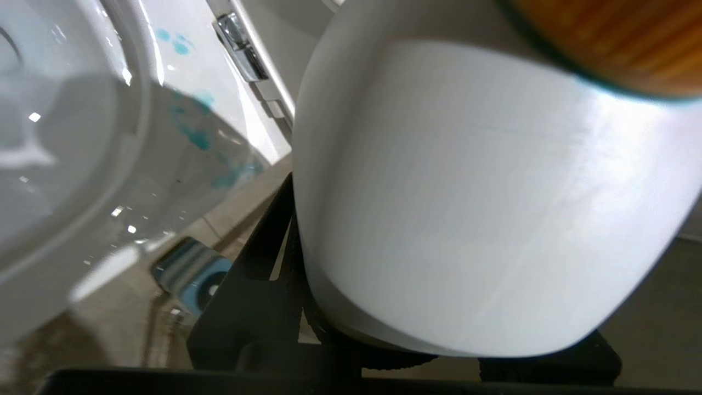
Prompt: In three-dimensional space, how far apart are the point at (x=271, y=140) and the point at (x=149, y=99)? Tell me briefly.
Response: About 11.8 centimetres.

Prompt: How far is the point at (x=154, y=231) from where the picture was taken? Tell me briefly.
Response: It's about 31.0 centimetres away.

Prompt: Depth of the point at (x=135, y=309) from the viewer? Tell me briefly.
Response: That's 71.0 centimetres.

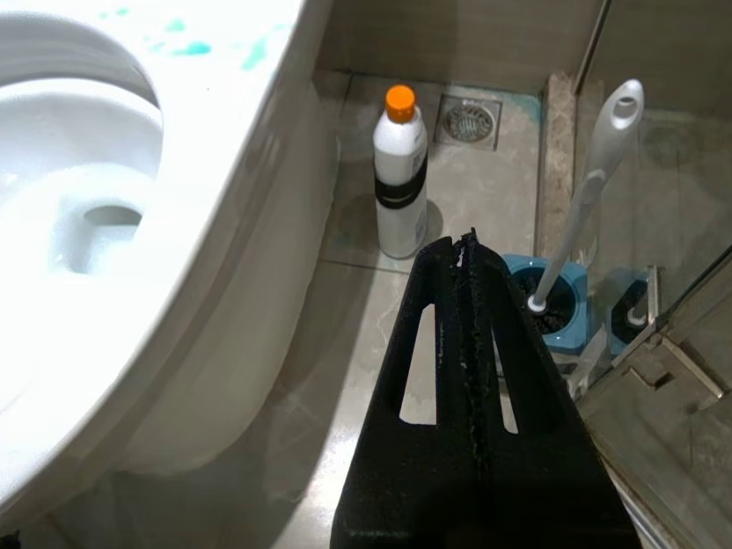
Prompt: In three-dimensional space, how far apart are the point at (x=280, y=362) and the point at (x=461, y=194)? Tell me briefly.
Response: About 37.7 centimetres.

Prompt: How far is the point at (x=174, y=222) from where the picture was taken? Tell me briefly.
Response: It's about 37.3 centimetres away.

Prompt: Depth of the point at (x=280, y=362) from the viewer? Tell me briefly.
Response: That's 73.2 centimetres.

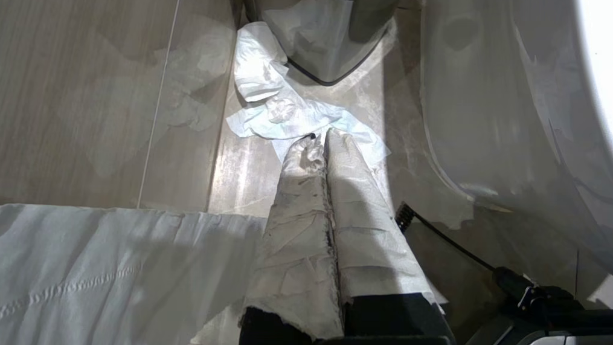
Prompt: In three-dimensional space, how far apart are the point at (x=242, y=31) and the point at (x=244, y=71)? Tell me briefly.
Response: About 6.8 centimetres.

Prompt: How far is the point at (x=244, y=71) from where the picture was taken? Tell me briefly.
Response: It's about 62.6 centimetres away.

Prompt: Depth of the point at (x=369, y=22) from the viewer? Tell me briefly.
Response: That's 51.5 centimetres.

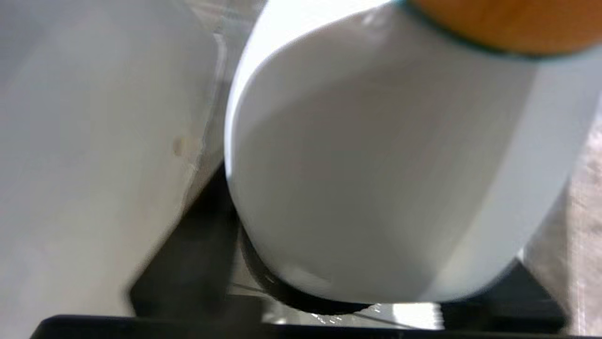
Prompt: In three-dimensional space, how far apart are the point at (x=212, y=71) and the point at (x=576, y=200)? Tell me briefly.
Response: About 34.6 centimetres.

Prompt: How far is the point at (x=229, y=50) from where the picture was taken? Tell me briefly.
Response: It's about 29.9 centimetres away.

Prompt: Depth of the point at (x=576, y=200) from the viewer? Tell me briefly.
Response: That's 26.3 centimetres.

